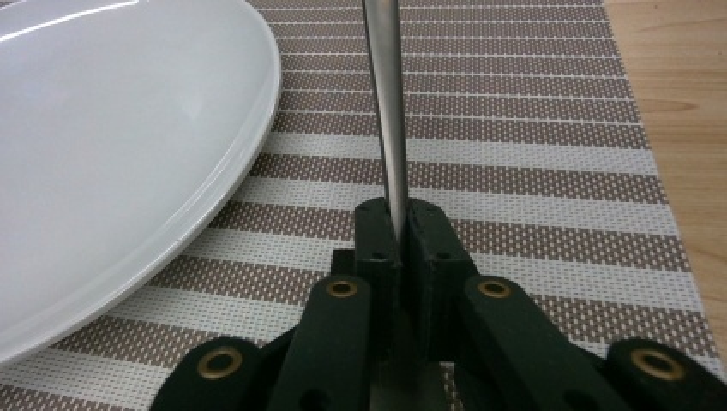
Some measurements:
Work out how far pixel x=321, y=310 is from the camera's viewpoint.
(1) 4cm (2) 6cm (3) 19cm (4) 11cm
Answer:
2
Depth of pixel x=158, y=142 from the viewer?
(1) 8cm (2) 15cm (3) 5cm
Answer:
2
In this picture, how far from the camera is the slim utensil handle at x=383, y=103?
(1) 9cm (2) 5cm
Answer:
1
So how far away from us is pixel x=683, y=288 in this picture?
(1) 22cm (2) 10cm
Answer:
2
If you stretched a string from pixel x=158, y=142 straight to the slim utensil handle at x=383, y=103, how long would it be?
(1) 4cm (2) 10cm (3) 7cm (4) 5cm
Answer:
2
